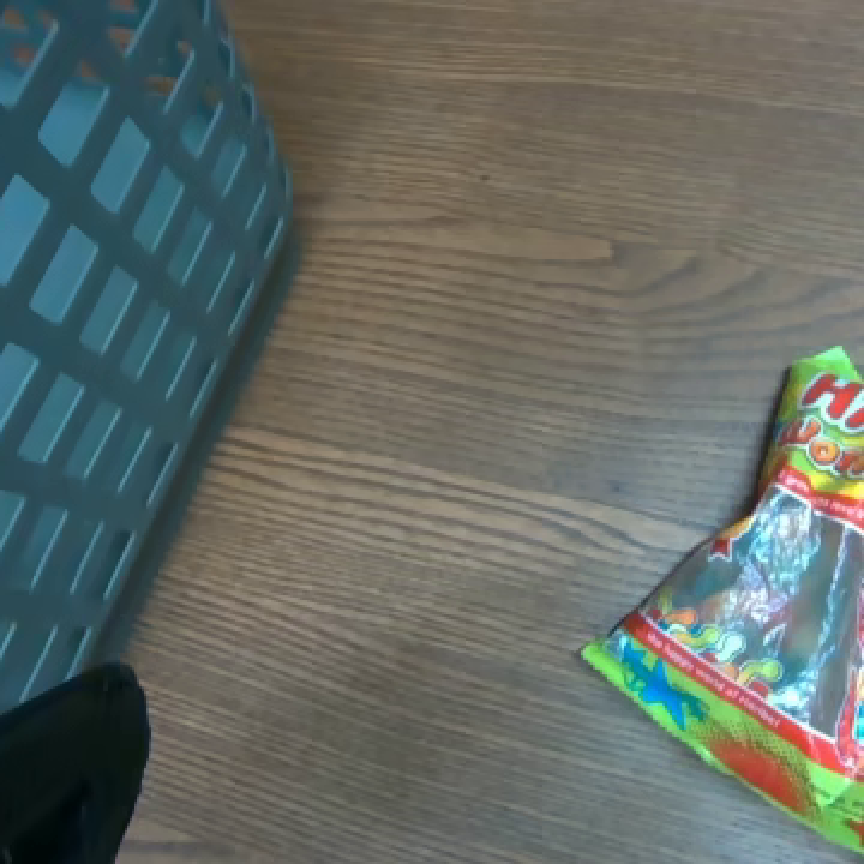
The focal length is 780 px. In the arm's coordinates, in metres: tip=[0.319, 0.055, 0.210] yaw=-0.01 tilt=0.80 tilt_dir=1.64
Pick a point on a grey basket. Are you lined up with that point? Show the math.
Grey basket: pixel (32, 190)
Going straight down, the gripper lands at: (587, 709)
Offset right in the image ≈ -0.135 m
Offset up in the image ≈ 0.124 m
Image right, in the arm's axes = (cos(yaw), sin(yaw)) = (cos(-0.01), sin(-0.01)) = (1.000, -0.010)
Image up, in the arm's axes = (-sin(yaw), cos(yaw)) = (0.010, 1.000)
Move = offset right · image right + offset up · image up = -0.135 · (1.000, -0.010) + 0.124 · (0.010, 1.000) = (-0.134, 0.125) m
Goal = tip + move = (0.319, 0.055) + (-0.134, 0.125) = (0.185, 0.180) m
Length of the move = √((-0.134)² + 0.125²) = 0.183 m
Lined up (within 0.02 m)? 0.183 ≥ 0.02, so no
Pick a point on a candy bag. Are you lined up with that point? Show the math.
Candy bag: pixel (790, 651)
Going straight down, the gripper lands at: (587, 709)
Offset right in the image ≈ 0.071 m
Offset up in the image ≈ 0.020 m
Image right, in the arm's axes = (cos(yaw), sin(yaw)) = (cos(-0.01), sin(-0.01)) = (1.000, -0.010)
Image up, in the arm's axes = (-sin(yaw), cos(yaw)) = (0.010, 1.000)
Move = offset right · image right + offset up · image up = 0.071 · (1.000, -0.010) + 0.020 · (0.010, 1.000) = (0.071, 0.019) m
Goal = tip + move = (0.319, 0.055) + (0.071, 0.019) = (0.390, 0.074) m
Length of the move = √(0.071² + 0.019²) = 0.073 m
Lined up (within 0.02 m)? 0.073 ≥ 0.02, so no
